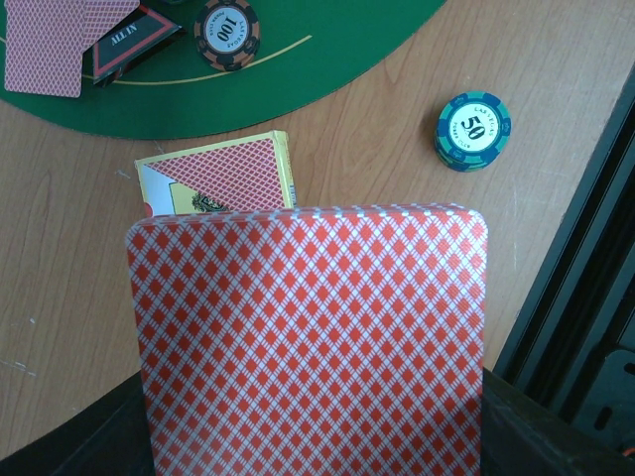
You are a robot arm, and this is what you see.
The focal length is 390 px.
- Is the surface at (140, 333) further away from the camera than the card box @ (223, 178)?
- no
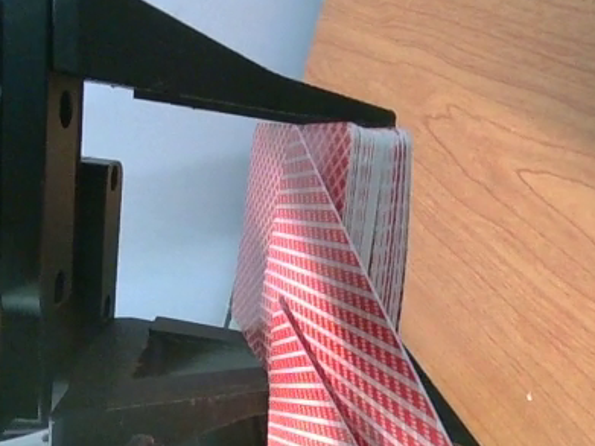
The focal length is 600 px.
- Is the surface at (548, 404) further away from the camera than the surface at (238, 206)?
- no
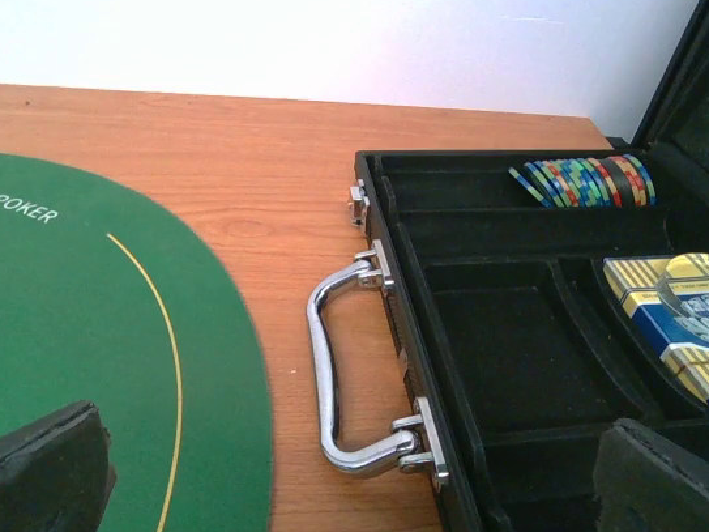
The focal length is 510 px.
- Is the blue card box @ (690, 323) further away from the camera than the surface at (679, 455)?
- yes
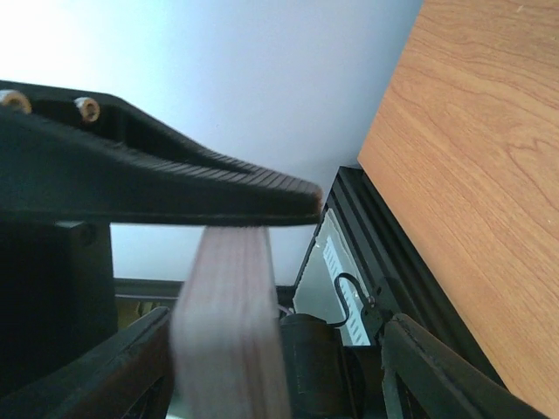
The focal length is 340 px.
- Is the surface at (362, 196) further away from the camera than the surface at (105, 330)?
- yes
